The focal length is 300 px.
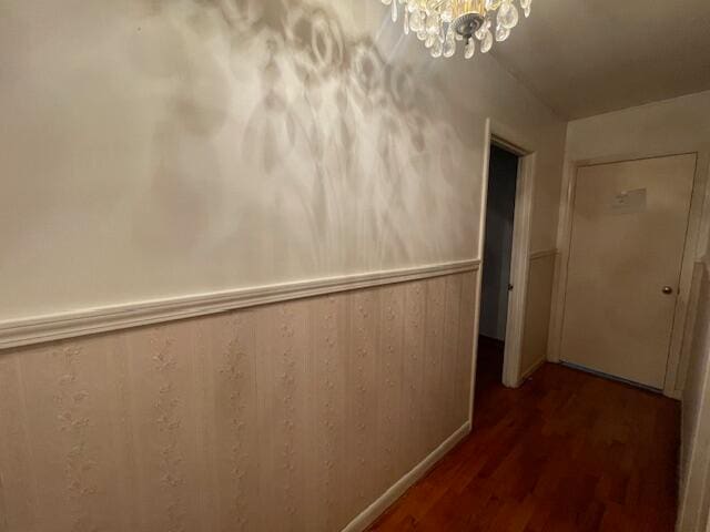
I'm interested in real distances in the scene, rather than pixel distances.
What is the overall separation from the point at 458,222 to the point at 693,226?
6.73 feet

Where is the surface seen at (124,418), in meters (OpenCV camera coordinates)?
(-0.56, 0.37, 0.74)

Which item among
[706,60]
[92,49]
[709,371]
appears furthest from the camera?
[706,60]

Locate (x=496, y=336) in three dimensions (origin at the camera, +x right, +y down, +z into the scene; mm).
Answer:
(1682, 838, 3615)

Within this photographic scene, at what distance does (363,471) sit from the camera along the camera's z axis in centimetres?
135

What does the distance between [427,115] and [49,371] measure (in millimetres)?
1538

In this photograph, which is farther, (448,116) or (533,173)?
(533,173)

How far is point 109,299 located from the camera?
27.3 inches

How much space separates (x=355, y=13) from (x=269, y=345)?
1.19 metres

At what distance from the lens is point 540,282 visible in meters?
2.71

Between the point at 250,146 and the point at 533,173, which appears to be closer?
the point at 250,146

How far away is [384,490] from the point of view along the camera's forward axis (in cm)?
147

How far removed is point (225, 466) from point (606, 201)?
330cm

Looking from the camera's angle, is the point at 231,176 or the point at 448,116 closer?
the point at 231,176

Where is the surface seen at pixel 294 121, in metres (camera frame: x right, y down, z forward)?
(-0.19, -0.45, 0.95)

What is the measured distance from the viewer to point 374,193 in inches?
48.1

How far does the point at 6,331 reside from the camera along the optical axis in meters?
0.58

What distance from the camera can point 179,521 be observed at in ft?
2.79

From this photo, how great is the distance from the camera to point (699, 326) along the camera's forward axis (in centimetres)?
188

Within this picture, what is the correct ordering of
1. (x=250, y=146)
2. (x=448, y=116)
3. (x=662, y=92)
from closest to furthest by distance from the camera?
(x=250, y=146) < (x=448, y=116) < (x=662, y=92)

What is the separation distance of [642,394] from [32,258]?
12.2 feet

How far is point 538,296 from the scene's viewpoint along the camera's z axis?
2.71 metres

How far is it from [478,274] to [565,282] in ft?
5.27
